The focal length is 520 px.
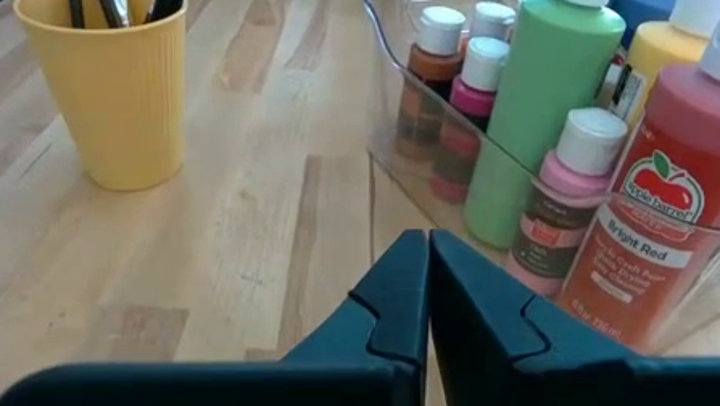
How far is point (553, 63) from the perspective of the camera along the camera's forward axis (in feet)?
0.749

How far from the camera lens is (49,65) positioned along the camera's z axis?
10.41 inches

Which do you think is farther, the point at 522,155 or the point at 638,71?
the point at 522,155

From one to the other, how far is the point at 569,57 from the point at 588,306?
11.4cm

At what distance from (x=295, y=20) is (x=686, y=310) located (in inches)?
18.00

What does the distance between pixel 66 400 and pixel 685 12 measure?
9.92 inches

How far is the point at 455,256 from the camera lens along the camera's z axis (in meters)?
0.092

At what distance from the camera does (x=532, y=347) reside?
0.203ft

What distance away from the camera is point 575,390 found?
47mm

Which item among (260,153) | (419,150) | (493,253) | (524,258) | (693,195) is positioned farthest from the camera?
(260,153)

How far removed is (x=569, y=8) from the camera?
224mm

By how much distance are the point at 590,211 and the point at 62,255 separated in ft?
0.867

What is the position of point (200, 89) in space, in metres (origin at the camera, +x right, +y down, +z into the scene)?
(-0.127, -0.091, 0.423)

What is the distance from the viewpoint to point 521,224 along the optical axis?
272mm

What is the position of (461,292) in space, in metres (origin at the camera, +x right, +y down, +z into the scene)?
(0.016, 0.014, 0.081)

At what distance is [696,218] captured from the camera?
0.600 ft

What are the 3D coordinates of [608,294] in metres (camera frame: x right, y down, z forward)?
(0.108, 0.040, 0.226)

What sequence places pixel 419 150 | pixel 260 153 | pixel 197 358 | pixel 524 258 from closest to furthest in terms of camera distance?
pixel 197 358 → pixel 524 258 → pixel 419 150 → pixel 260 153

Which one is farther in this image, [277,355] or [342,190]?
[342,190]

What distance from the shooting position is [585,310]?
0.790ft

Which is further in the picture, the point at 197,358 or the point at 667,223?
the point at 197,358

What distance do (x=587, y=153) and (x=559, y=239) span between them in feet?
0.154

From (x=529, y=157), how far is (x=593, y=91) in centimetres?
4.5
